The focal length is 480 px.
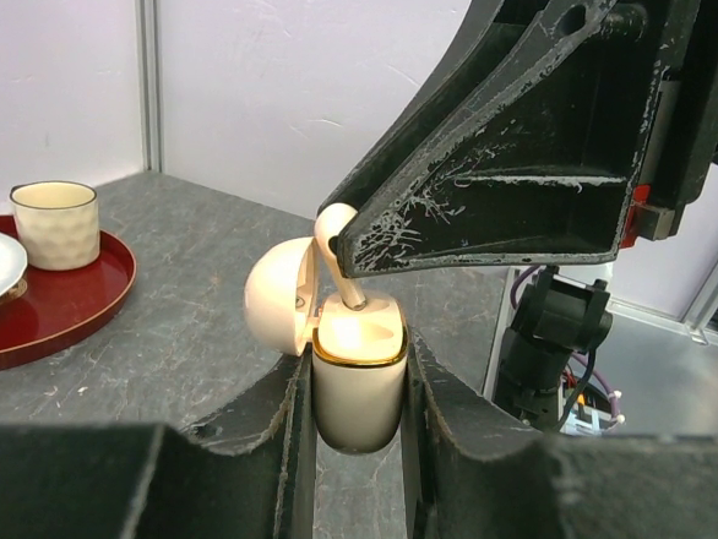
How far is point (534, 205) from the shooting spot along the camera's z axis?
13.8cm

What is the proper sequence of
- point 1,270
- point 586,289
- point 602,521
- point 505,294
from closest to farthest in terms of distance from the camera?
point 602,521
point 586,289
point 1,270
point 505,294

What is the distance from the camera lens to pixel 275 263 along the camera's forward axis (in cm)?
10.9

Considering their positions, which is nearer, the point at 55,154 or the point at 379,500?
the point at 379,500

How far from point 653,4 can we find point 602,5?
16 mm

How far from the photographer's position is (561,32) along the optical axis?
0.12m

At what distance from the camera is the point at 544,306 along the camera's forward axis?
0.47 metres

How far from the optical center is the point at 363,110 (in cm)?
79.5

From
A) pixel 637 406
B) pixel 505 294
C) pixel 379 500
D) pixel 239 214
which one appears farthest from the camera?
pixel 239 214

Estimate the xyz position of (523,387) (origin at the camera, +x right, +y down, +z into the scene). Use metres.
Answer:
(0.182, 0.131, 0.522)

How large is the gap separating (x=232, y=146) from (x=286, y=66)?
184 millimetres

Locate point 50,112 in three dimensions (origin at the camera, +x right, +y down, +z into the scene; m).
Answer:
(-0.477, -0.244, 0.751)

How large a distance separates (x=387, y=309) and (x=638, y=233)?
3.19 inches

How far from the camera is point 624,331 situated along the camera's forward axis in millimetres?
698

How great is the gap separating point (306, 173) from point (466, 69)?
29.62 inches

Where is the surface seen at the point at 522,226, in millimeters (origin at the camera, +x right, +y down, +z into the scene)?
(48, -13, 139)

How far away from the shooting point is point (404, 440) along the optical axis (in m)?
0.12

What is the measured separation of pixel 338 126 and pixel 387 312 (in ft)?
2.43

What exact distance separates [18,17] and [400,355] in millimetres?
820

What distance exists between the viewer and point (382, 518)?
0.38m

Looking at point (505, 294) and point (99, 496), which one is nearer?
point (99, 496)

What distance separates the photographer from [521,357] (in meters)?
0.52

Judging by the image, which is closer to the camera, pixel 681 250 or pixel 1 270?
pixel 1 270
